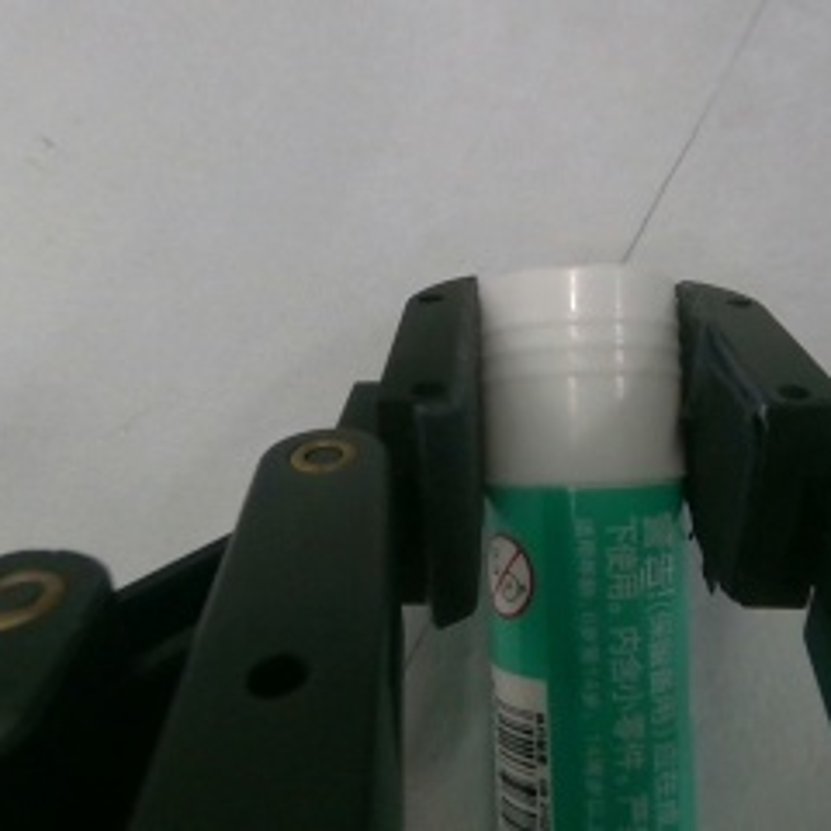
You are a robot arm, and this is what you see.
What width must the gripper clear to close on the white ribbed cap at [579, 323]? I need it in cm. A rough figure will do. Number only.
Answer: 2
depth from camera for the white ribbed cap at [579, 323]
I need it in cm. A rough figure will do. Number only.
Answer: 8
